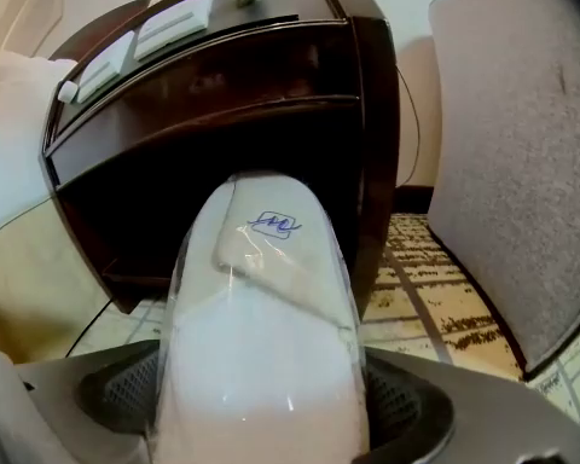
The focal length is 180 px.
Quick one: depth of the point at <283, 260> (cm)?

8.6 centimetres

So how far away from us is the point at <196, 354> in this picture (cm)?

5.3 centimetres

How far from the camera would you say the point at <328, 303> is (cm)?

7.5 centimetres

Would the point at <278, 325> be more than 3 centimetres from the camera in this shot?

Yes

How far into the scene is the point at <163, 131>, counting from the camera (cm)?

14.0 centimetres

